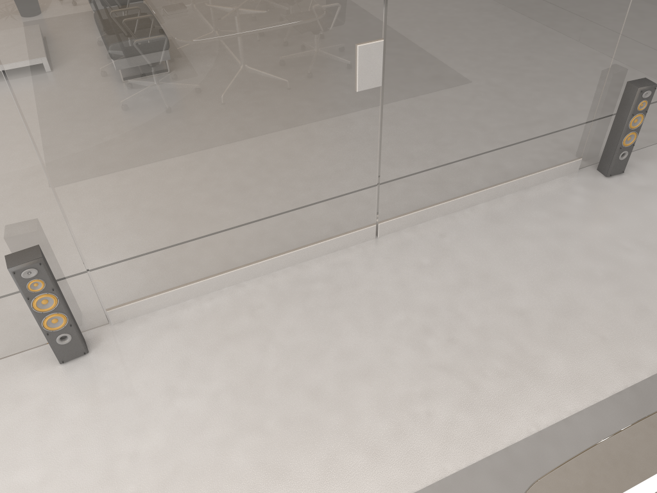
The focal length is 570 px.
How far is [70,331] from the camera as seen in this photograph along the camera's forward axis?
2934mm

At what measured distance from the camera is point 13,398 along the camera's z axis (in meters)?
2.89

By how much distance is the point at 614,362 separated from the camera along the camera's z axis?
117 inches

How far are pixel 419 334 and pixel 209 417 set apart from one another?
1190 millimetres

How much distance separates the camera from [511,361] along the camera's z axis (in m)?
2.98

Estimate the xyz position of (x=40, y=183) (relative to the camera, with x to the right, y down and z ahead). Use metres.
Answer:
(-1.31, -0.28, 2.58)

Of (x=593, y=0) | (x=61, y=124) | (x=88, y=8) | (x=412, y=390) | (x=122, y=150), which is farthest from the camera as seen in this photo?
(x=593, y=0)

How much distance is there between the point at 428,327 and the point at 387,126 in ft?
3.79

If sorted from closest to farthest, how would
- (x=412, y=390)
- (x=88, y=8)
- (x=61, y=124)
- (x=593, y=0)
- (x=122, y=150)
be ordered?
(x=88, y=8)
(x=61, y=124)
(x=122, y=150)
(x=412, y=390)
(x=593, y=0)

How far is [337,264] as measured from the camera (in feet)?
11.7

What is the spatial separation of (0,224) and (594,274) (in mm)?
3242

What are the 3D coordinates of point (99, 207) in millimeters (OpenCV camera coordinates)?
(-1112, -189, 2767)

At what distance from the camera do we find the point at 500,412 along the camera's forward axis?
2.76m

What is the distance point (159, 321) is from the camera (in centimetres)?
325

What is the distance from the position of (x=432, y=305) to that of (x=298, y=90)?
1.42 metres

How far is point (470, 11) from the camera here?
299cm

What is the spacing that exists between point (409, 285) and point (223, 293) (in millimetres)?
1112

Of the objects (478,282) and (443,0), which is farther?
(478,282)

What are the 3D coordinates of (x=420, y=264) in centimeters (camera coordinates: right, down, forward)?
(57, 11, 355)

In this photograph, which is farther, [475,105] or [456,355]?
[475,105]

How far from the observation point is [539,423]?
8.90 ft

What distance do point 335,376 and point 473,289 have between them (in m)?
1.02
